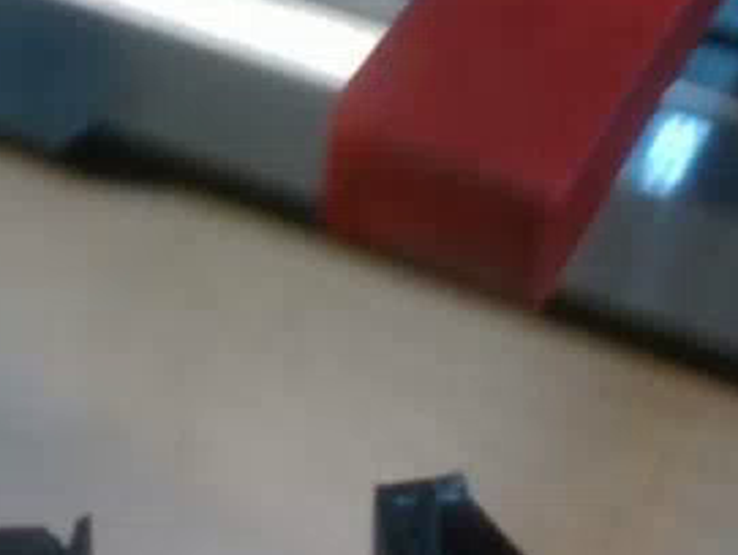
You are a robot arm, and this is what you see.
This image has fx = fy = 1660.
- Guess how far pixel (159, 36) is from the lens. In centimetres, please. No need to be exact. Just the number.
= 29
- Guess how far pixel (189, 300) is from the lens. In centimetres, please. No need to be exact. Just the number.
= 32
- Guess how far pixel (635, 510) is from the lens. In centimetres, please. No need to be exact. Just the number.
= 29
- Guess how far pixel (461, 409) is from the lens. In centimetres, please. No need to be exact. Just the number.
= 30
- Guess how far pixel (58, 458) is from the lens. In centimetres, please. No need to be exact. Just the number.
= 30
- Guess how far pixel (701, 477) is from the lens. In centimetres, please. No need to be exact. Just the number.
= 30
